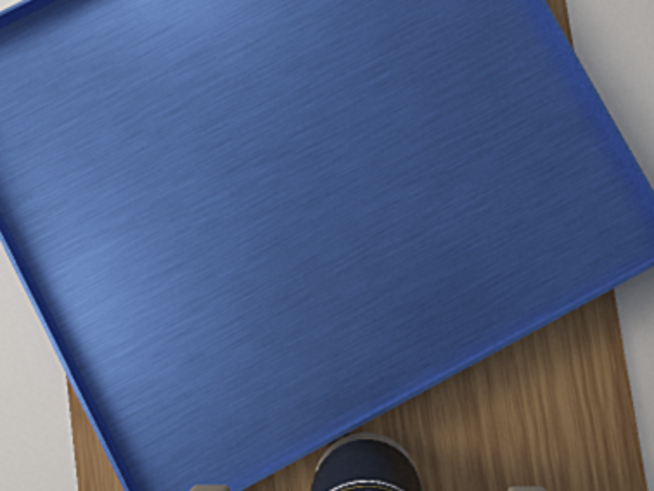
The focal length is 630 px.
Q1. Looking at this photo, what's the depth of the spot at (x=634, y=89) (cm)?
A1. 33.1 centimeters

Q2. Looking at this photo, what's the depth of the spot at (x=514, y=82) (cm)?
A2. 33.1 centimeters

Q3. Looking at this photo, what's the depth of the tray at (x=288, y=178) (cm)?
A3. 33.5 centimeters

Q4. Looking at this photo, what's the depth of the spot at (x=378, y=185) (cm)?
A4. 33.2 centimeters

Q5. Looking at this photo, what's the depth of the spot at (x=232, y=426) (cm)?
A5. 32.7 centimeters

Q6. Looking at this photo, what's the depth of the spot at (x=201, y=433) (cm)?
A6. 32.8 centimeters

